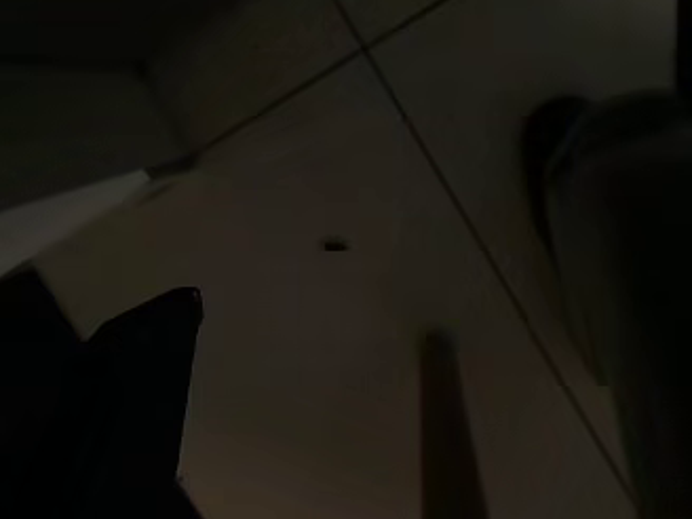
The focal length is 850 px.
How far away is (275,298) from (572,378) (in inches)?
9.50

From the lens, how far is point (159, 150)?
1.915ft

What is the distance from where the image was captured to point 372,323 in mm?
660

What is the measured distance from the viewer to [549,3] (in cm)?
57.9

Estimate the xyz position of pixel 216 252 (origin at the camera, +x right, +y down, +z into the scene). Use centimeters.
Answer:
(-10.0, -0.6, 66.3)

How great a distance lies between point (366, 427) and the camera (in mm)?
684

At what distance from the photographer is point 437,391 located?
57.2 cm

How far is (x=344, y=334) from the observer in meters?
0.666

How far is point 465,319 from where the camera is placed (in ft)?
2.127

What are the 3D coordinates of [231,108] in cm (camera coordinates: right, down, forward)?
(-8.5, -11.3, 63.1)

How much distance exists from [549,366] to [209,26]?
0.364 meters

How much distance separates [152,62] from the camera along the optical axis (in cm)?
63.0

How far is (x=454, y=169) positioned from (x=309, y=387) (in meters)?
0.211

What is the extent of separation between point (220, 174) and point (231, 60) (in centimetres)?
8.7

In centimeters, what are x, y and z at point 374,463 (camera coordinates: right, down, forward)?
(2.4, 16.6, 69.3)

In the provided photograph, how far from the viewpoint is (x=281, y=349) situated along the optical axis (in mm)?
677

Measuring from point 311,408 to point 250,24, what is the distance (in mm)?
304

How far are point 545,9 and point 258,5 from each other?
20.7cm
